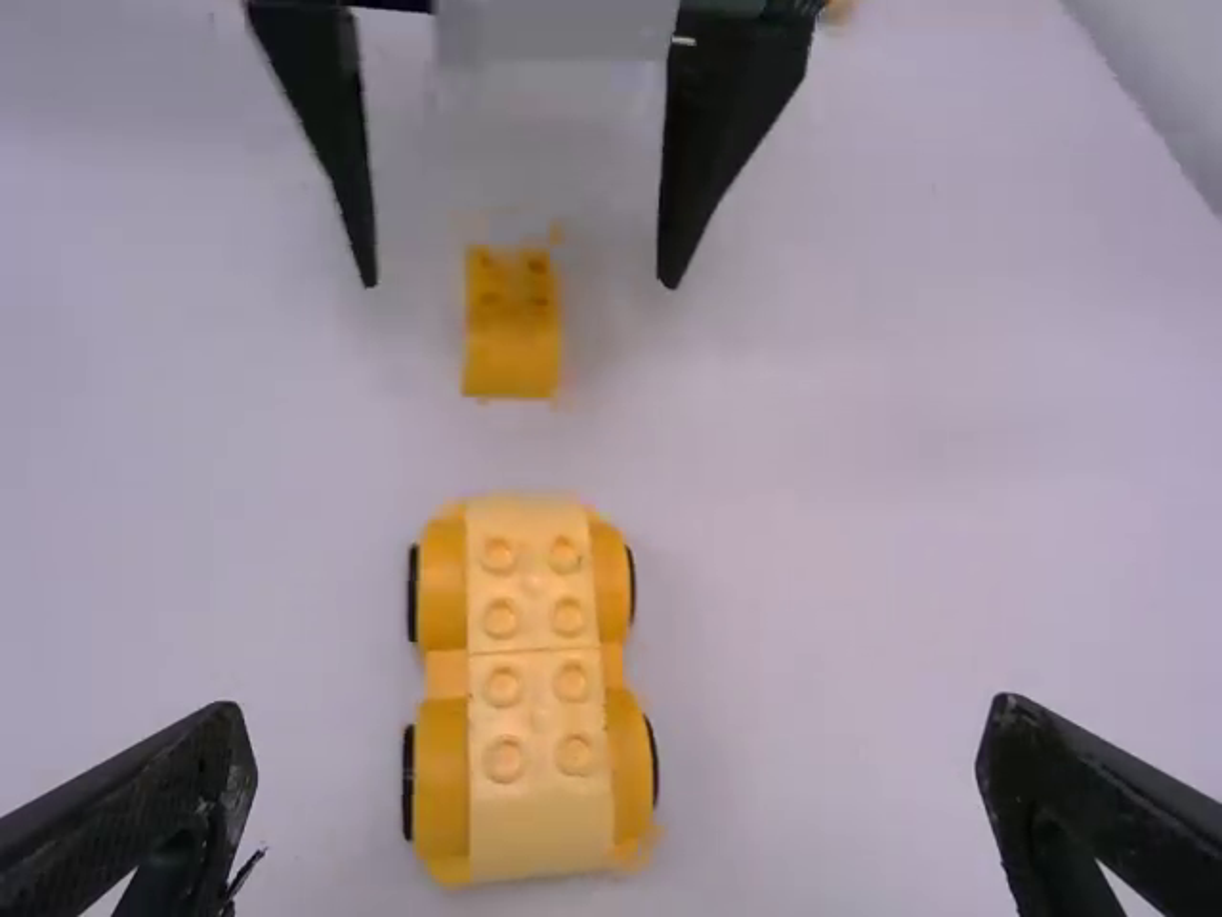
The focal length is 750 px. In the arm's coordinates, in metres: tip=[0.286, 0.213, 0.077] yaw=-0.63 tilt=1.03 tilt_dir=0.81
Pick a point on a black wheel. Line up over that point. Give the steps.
Black wheel: at (409, 734)
Where the gripper would land: (538, 821)
Gap right in the picture: about -0.030 m
Gap up in the picture: about 0.019 m
Picture right, in the arm's axes = (cos(yaw), sin(yaw)) = (cos(-0.63), sin(-0.63)) = (0.808, -0.589)
Picture up, in the arm's axes = (-sin(yaw), cos(yaw)) = (0.589, 0.808)
Move = gap right * picture right + gap up * picture up = -0.030 * (0.808, -0.589) + 0.019 * (0.589, 0.808) = (-0.013, 0.033) m
Target = tip + move = (0.286, 0.213) + (-0.013, 0.033) = (0.273, 0.246) m
Length of the move = sqrt((-0.013)^2 + 0.033^2) = 0.035 m
Lined up already (within 0.02 m)? 0.035 >= 0.02, so no
